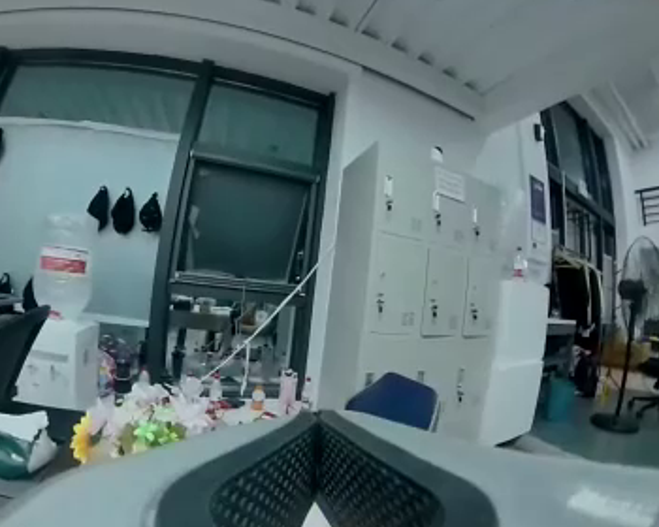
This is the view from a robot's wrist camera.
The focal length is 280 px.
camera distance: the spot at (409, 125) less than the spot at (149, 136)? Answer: No
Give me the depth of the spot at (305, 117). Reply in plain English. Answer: It's about 2.09 metres away.
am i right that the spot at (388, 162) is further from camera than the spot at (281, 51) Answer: No
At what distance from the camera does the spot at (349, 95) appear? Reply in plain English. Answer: Close to 1.76 metres.
